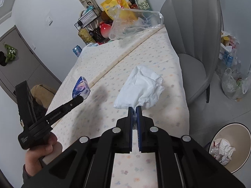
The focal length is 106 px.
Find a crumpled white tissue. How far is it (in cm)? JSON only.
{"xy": [142, 88], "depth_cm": 13.5}
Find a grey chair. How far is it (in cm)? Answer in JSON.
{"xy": [194, 36], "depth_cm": 53.8}
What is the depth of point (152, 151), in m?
0.067
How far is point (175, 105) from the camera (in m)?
0.185
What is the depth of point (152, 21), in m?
0.431
